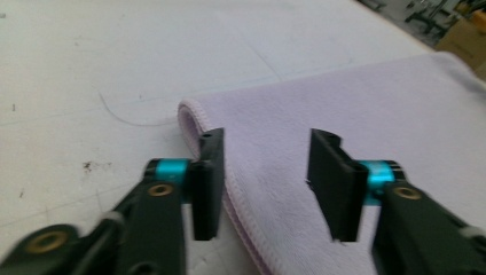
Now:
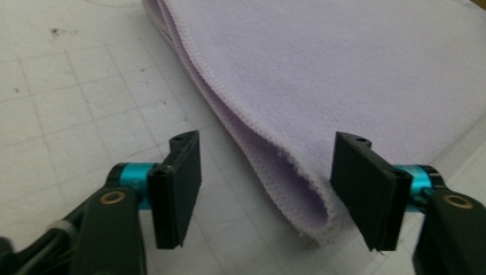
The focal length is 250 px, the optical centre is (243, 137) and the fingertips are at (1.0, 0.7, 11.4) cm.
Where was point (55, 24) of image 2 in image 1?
[89, 156]
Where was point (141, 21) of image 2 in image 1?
[176, 142]
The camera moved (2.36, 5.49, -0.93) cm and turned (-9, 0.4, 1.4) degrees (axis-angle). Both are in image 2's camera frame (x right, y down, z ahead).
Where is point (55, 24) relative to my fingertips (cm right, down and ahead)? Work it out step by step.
Same point in image 1: (89, 156)
Lens distortion: small
Without the rotation = (89, 156) rotated by (9, -0.4, -1.4) degrees = (87, 120)
Disparity in y = 120 - 24 = 96 px
Pixels from centre = 120 - 137 = -17 px
Depth = (focal length * move down - pixels from centre * move ahead) / disparity = (250 * 5.49 - (-17) * (-0.93)) / 96 = (1372.5 - 15.81) / 96 = 1356.69 / 96 = 14.1 cm
Right of the camera ≈ -10.7 cm
Down from the camera ≈ -6.5 cm
Offset = (right, down, depth) - fingertips = (-10.7, -6.5, 14.1) - (1.0, 0.7, 11.4) = (-11.7, -7.2, 2.7) cm
Is that point where the fingertips would close? no
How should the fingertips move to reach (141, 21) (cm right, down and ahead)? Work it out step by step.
Same point in image 1: (176, 142)
Lens distortion: small
Without the rotation = (176, 142) rotated by (9, -0.4, -1.4) degrees = (173, 104)
Disparity in y = 104 - 21 = 83 px
Pixels from centre = 104 - 137 = -33 px
Depth = (focal length * move down - pixels from centre * move ahead) / disparity = (250 * 5.49 - (-33) * (-0.93)) / 83 = (1372.5 - 30.69) / 83 = 1341.81 / 83 = 16.2 cm
Right of the camera = (x - centre x) * depth / focal length = (141 - 243) * 16.2 / 250 = -6.6 cm
Down from the camera = (y - centre y) * depth / focal length = (21 - 137) * 16.2 / 250 = -7.5 cm
Offset = (right, down, depth) - fingertips = (-6.6, -7.5, 16.2) - (1.0, 0.7, 11.4) = (-7.6, -8.2, 4.8) cm
Is that point where the fingertips would close? no
